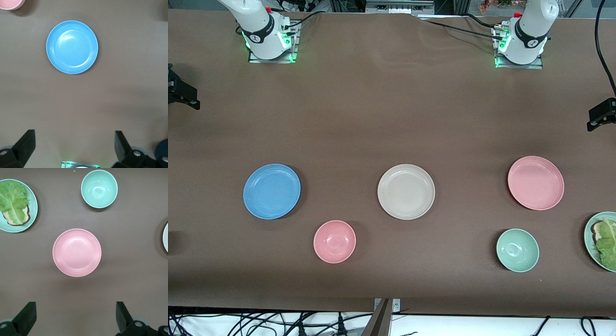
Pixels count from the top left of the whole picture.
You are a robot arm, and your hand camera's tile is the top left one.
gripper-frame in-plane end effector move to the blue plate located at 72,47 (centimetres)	4 to the left; 16 up
